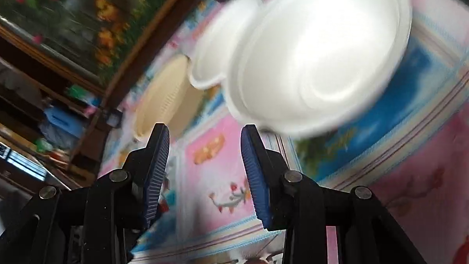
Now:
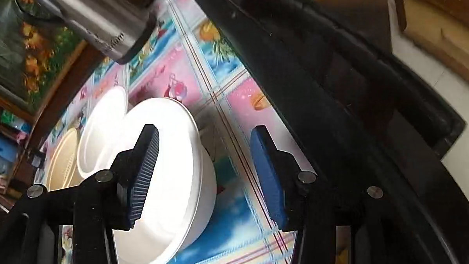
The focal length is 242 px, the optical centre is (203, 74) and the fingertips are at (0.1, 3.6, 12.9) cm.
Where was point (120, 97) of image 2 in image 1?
[248, 0]
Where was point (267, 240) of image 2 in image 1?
[457, 76]
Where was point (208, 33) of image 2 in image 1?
out of view
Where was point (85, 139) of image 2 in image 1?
[199, 55]
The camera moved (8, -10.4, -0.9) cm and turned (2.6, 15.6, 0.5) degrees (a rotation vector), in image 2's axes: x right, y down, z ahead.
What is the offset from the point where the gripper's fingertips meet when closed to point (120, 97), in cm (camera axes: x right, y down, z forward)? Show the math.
In image 1: (248, 0)
Lens distortion: small
Corrected for the turn = (248, 0) rotated by (-2.6, -15.6, -0.5) degrees = (181, 13)
Parallax in y = 13 − 97 = -84 px
Pixels from centre = 13 − 74 = -61 px
Depth = (focal length × move down − pixels from centre × move ahead) / parallax = (242 × (-10.4) − (-61) × (-0.9)) / (-84) = (-2516.8 − 54.9) / (-84) = -2571.7 / (-84) = 30.6 cm
Right of the camera ≈ -11.0 cm
Down from the camera ≈ 3.1 cm
From the fingertips = (right, down, depth) − fingertips = (-11.0, 3.1, 30.6) − (0.1, 3.6, 12.9) = (-11.1, -0.5, 17.7) cm
Would the fingertips close on that exact spot? no
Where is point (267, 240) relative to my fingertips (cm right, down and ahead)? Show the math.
In image 1: (457, 76)
Lens distortion: too large to triangulate
Depth by eye ≈ 12.8 cm
Right of the camera ≈ 4.3 cm
Down from the camera ≈ 11.0 cm
From the fingertips = (right, down, depth) − fingertips = (4.3, 11.0, 12.8) − (0.1, 3.6, 12.9) = (4.2, 7.4, -0.1) cm
Would the fingertips close on that exact spot? no
